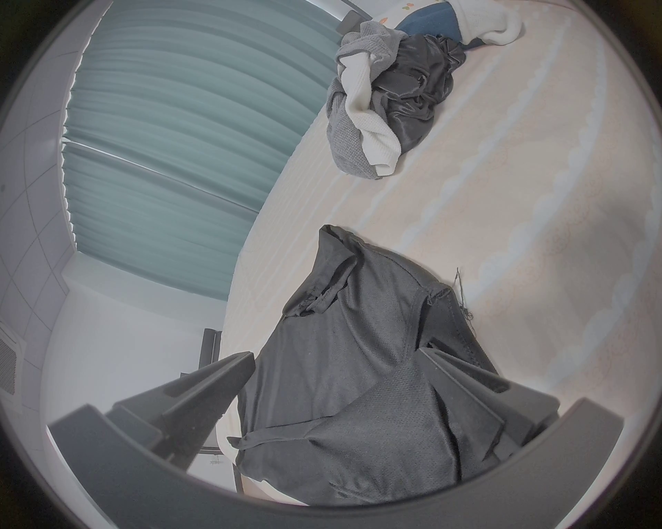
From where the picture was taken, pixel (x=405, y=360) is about 12.4 centimeters away.
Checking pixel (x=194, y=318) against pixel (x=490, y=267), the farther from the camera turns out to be pixel (x=194, y=318).
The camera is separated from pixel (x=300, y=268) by 34.0 centimeters.
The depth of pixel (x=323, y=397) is 17.8 centimeters.
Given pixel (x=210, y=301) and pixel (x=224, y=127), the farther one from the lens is pixel (x=210, y=301).
